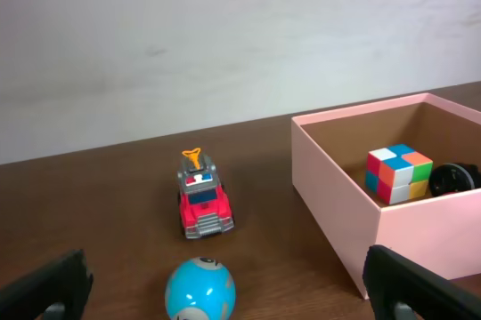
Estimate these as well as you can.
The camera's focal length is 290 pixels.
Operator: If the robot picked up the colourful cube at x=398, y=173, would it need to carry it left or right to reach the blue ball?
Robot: left
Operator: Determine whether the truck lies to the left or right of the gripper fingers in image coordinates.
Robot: left
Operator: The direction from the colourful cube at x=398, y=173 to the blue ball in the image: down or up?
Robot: down
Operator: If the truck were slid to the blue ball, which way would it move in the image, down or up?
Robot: down
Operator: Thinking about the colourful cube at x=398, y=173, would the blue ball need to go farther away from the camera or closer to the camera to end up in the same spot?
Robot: farther
